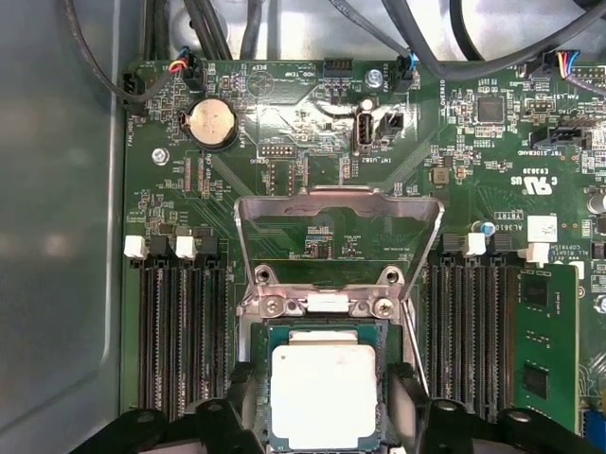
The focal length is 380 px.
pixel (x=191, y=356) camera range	161 millimetres
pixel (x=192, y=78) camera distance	156 millimetres
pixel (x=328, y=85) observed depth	167 millimetres
